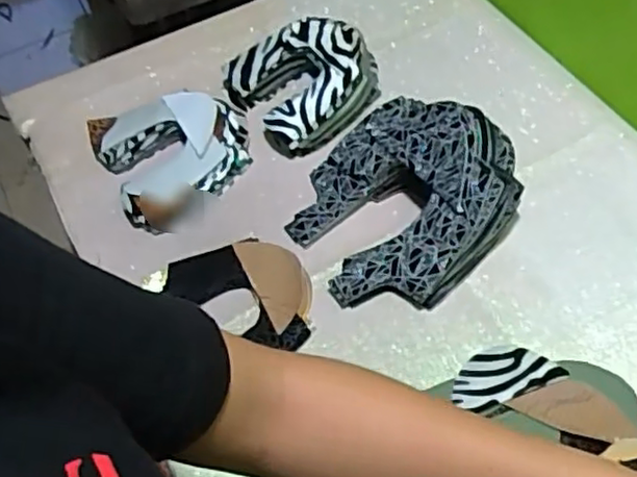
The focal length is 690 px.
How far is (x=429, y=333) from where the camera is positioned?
0.645 meters

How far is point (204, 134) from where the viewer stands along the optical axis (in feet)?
2.472

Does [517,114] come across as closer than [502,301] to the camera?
No

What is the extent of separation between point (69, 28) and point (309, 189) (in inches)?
58.40

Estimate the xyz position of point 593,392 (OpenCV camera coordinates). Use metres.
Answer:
(0.235, 0.131, 0.590)

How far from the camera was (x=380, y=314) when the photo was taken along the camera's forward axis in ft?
2.167

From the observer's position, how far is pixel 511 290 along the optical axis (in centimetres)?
65.9

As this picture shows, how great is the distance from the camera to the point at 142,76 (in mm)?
854

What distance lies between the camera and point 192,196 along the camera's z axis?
2.367 ft

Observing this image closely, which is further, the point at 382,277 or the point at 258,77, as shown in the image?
the point at 258,77

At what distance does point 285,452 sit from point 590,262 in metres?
0.442

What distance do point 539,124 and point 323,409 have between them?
1.774 ft

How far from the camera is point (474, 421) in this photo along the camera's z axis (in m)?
0.353

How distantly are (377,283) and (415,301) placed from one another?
4.0 centimetres

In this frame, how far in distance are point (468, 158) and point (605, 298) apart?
0.184 m

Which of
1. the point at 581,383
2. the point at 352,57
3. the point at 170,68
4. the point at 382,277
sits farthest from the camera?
the point at 170,68

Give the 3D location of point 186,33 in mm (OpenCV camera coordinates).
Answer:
(-171, -265, 900)

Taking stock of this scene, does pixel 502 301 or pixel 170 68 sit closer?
pixel 502 301

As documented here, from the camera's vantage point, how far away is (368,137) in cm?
71.5

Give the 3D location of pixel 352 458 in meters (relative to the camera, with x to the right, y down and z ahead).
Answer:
(0.017, 0.110, 0.343)

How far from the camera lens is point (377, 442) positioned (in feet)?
1.130

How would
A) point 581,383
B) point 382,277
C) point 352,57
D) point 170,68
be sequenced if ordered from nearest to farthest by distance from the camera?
1. point 581,383
2. point 382,277
3. point 352,57
4. point 170,68

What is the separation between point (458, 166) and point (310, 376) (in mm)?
347
